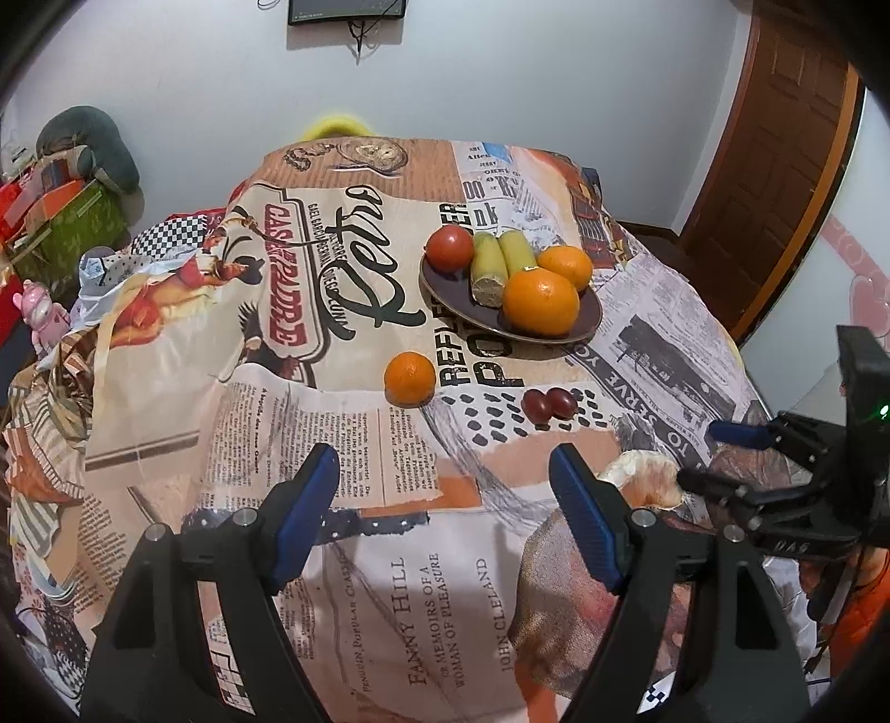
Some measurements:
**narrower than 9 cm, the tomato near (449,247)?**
Yes.

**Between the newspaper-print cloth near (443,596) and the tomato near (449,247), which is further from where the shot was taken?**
The tomato is the farther one.

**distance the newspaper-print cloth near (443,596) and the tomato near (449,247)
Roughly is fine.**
Just about 29 cm.

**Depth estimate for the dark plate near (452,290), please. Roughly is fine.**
Approximately 32 cm.

